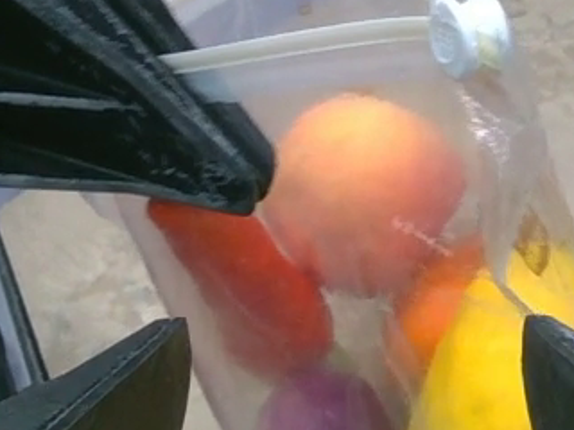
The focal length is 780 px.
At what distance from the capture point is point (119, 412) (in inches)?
4.25

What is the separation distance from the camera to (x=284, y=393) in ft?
0.70

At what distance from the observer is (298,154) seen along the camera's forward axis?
175 millimetres

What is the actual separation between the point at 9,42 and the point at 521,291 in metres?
0.13

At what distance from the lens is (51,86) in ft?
0.56

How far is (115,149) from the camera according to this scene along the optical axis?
0.18 metres

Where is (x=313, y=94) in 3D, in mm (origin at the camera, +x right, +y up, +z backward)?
(6, 26, -164)

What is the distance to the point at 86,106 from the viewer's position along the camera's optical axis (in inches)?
6.68

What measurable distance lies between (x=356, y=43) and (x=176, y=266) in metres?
0.08

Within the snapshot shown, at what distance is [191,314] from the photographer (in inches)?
8.34

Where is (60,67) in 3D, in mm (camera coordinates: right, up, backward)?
(-48, 32, -168)

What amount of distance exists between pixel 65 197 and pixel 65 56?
1.747 feet

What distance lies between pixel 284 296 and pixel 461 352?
46 mm

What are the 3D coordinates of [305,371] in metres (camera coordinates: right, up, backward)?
(0.005, -0.040, -0.207)

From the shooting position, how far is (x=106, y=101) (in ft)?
0.55

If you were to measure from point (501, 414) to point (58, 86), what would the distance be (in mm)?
128

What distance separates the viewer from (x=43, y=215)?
0.67 meters
